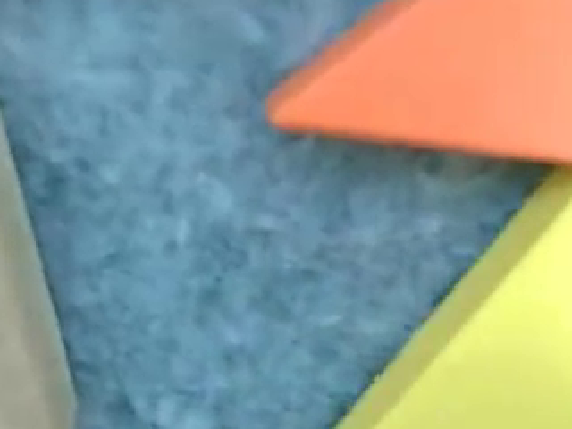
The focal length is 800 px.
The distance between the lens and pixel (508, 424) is 10.0 cm.
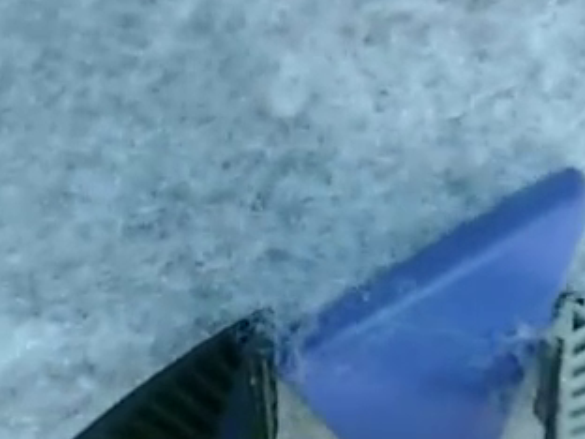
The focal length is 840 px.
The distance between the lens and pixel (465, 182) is 10.5 cm.
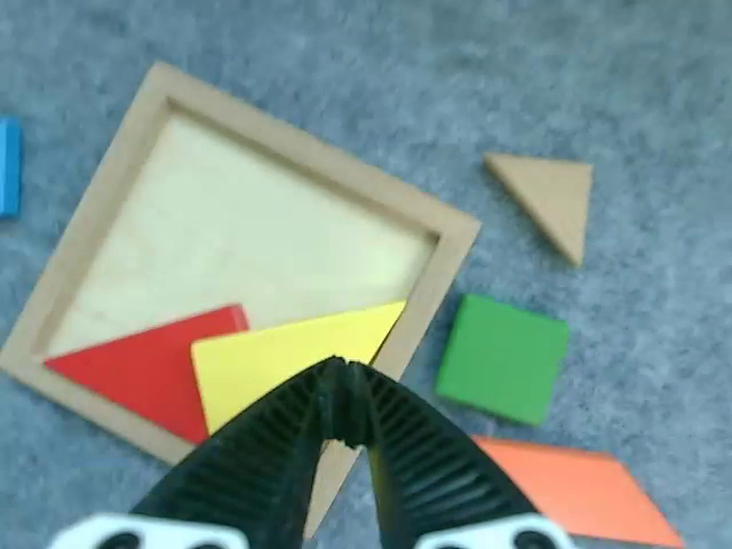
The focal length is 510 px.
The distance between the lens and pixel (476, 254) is 17.3 cm.
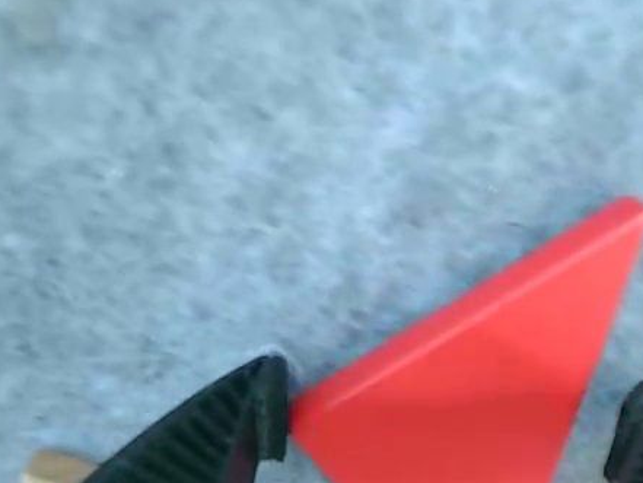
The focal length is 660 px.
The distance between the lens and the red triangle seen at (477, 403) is 10.8 cm.
